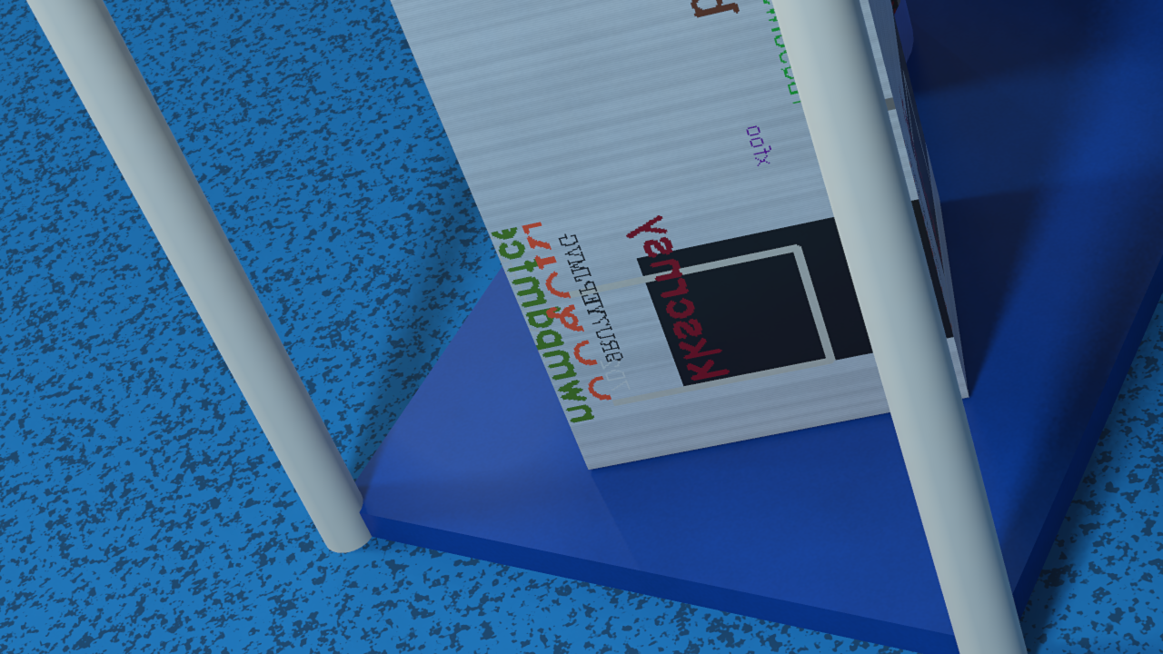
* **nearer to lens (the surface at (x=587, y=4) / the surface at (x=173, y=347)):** The surface at (x=587, y=4)
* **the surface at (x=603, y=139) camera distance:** 428 millimetres
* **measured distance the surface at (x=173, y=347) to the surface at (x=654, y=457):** 150 millimetres
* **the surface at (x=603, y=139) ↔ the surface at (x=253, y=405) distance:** 101 millimetres
